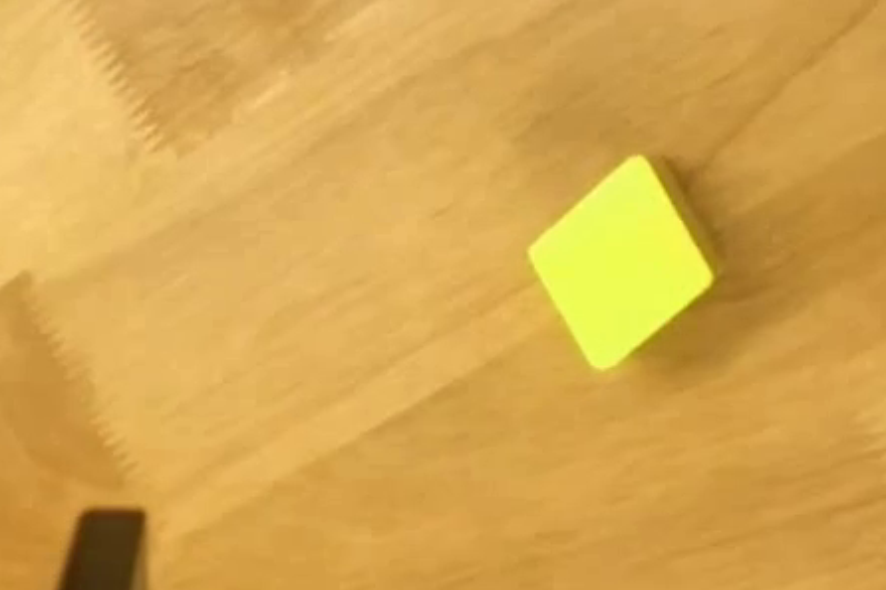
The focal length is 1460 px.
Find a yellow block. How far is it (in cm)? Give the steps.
Location: (622, 257)
Endpoints: (560, 313), (686, 209)
Span in pixels = sqrt((686 - 560)^2 + (313 - 209)^2) = 163 px
Actual span: about 3.0 cm
Distance from the camera = focal length * actual span / span in pixels = 1460 * 3.0 / 163 = 26.9 cm
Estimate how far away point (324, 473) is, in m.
0.345
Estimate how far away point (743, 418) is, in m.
0.309
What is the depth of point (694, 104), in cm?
30.3
